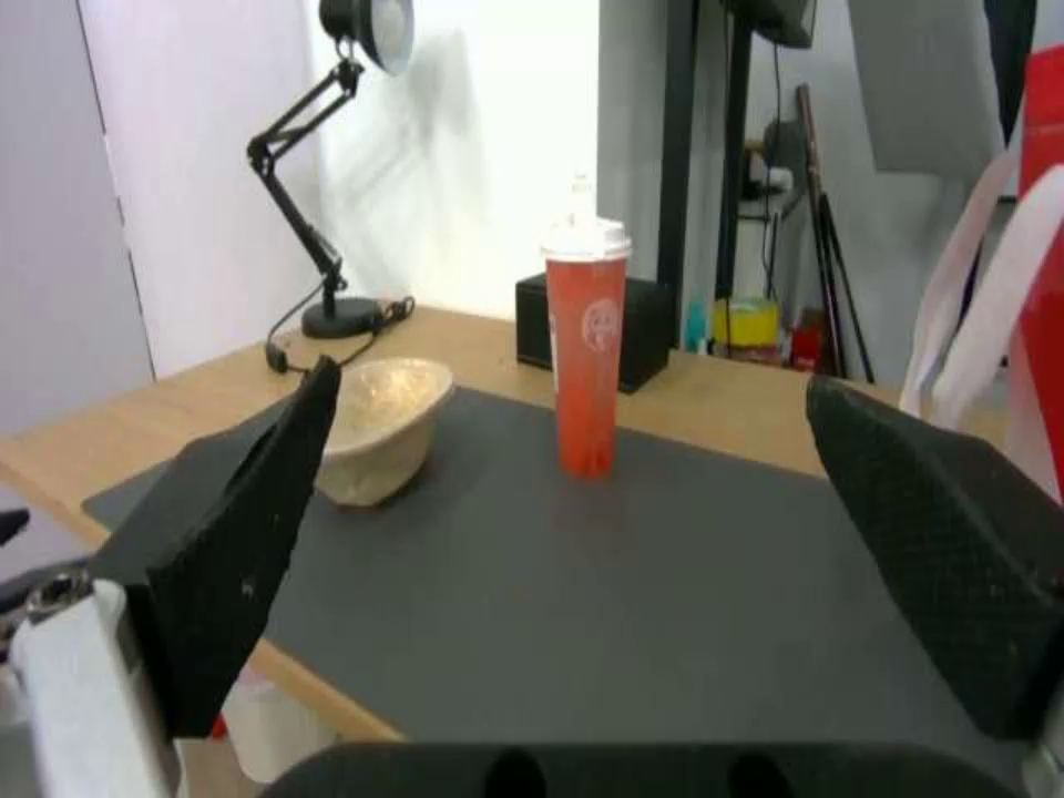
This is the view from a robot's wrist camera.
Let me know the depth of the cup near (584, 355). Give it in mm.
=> It's 512 mm away.
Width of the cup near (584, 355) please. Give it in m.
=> The cup near (584, 355): about 0.070 m.
